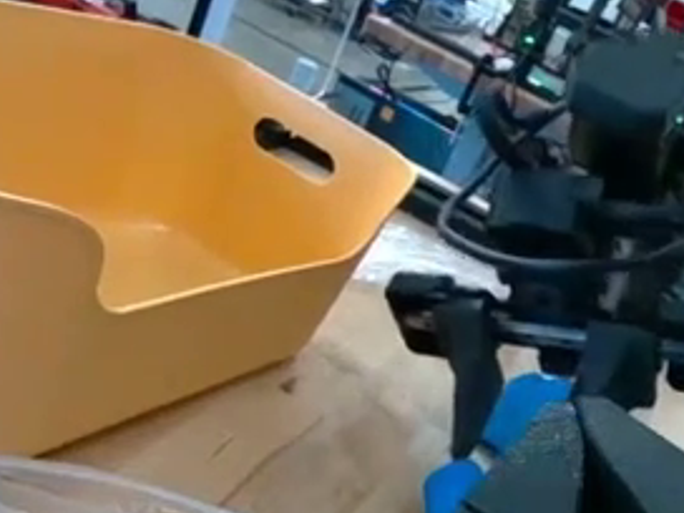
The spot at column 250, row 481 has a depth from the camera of 38 cm.
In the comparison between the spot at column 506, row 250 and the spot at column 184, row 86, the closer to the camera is the spot at column 506, row 250.
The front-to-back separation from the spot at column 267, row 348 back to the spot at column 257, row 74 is 9 cm.
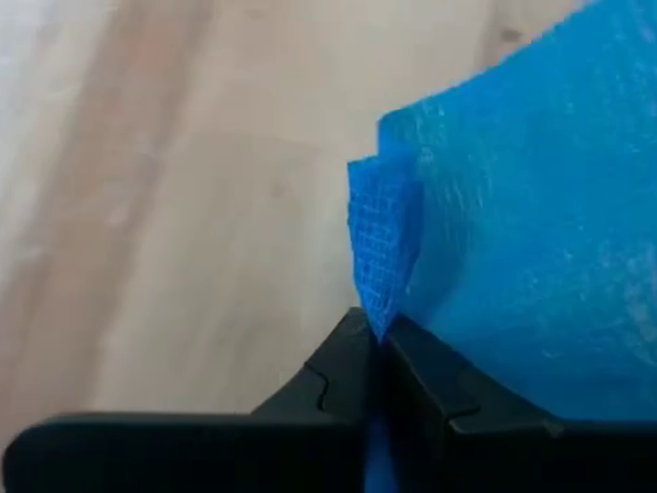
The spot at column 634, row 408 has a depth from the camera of 10 cm.
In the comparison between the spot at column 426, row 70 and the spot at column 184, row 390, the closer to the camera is the spot at column 184, row 390.
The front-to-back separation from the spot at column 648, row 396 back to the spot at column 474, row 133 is 2 cm.
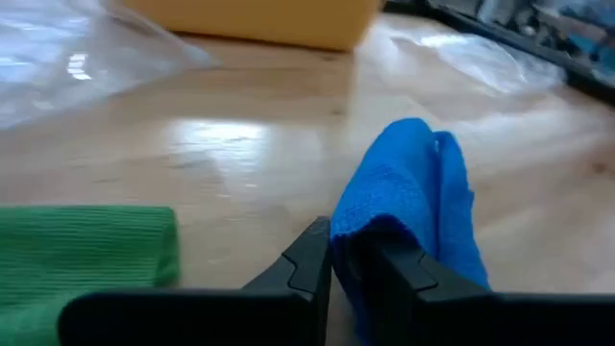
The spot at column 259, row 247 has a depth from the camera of 11 cm.
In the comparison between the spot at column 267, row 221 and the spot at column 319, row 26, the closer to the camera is the spot at column 267, row 221.
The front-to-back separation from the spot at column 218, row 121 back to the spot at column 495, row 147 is 5 cm.
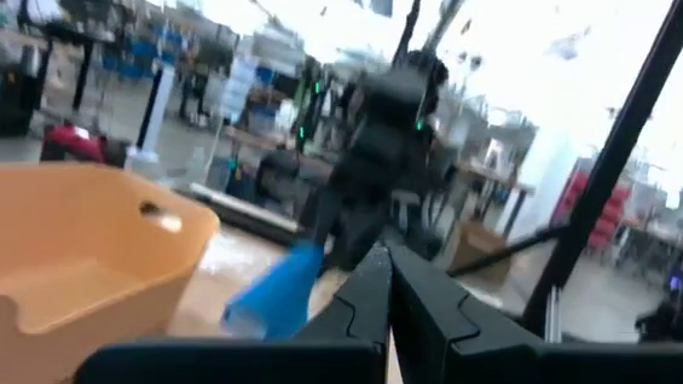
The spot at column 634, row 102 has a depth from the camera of 63 cm.
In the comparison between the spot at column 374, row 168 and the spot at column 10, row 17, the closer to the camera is the spot at column 374, row 168.
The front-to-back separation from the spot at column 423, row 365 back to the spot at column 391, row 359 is 44 cm.
